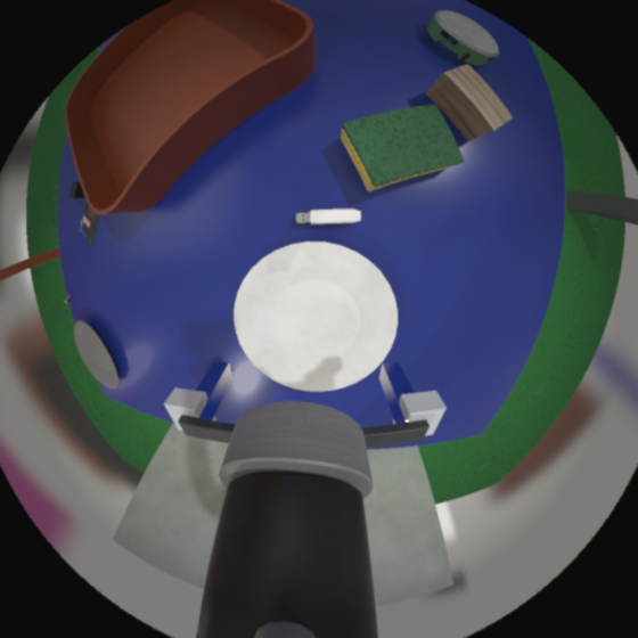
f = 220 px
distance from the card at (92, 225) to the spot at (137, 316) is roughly 16cm
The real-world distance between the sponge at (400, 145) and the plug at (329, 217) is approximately 8cm.
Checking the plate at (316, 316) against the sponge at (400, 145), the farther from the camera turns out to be the plate.
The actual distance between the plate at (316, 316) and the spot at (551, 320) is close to 238cm.
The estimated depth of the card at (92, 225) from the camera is 16cm.
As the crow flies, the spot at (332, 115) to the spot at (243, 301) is 19cm.
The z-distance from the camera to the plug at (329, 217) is 16cm.
